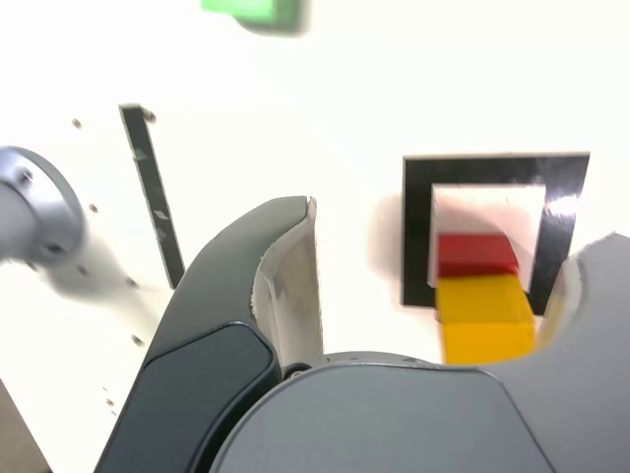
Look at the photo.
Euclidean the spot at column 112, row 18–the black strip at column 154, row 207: 127 mm
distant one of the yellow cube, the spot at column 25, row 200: the spot at column 25, row 200
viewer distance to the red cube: 216 mm
